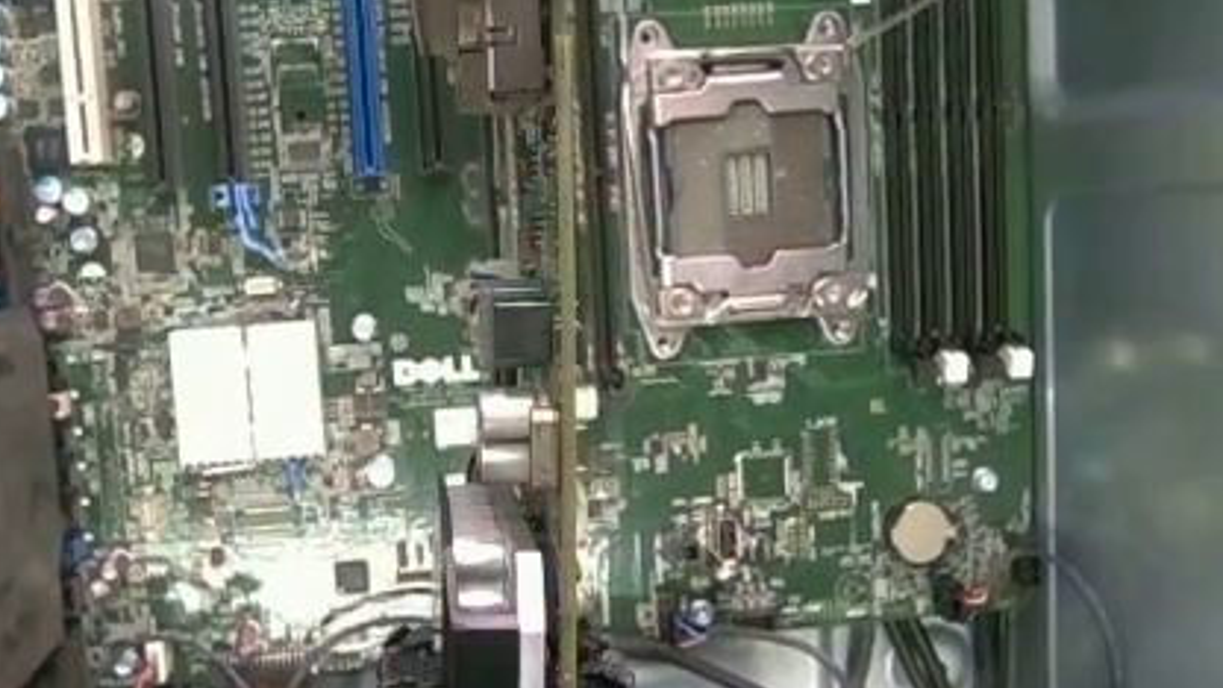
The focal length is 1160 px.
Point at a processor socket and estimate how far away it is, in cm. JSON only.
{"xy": [745, 139], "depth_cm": 35.5}
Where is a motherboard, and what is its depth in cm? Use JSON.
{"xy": [274, 227], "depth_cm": 35.1}
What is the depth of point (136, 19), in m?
0.34
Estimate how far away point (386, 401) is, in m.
0.36
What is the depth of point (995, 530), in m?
0.37
